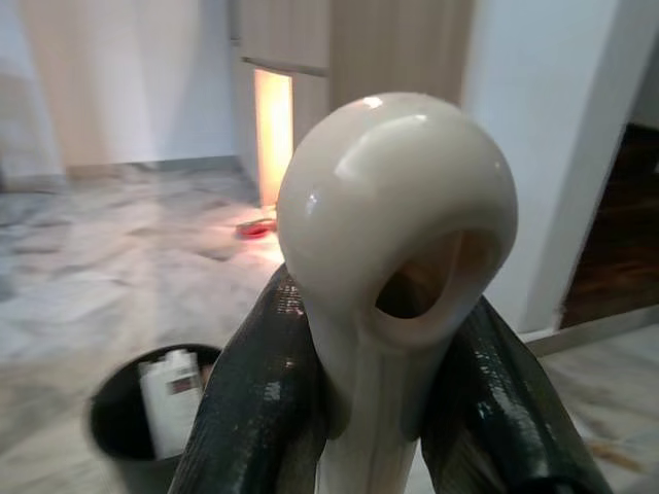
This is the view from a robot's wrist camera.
Of the point at (601, 134) and the point at (368, 465), the camera is farther from the point at (601, 134).
The camera sees the point at (311, 354) at a depth of 0.06 m.
Of the two, the point at (403, 406) and the point at (591, 67), the one nearest the camera is the point at (403, 406).
The point at (287, 356) is at a depth of 0.06 m.
The z-distance from the camera to the point at (423, 377) is 0.06 m.
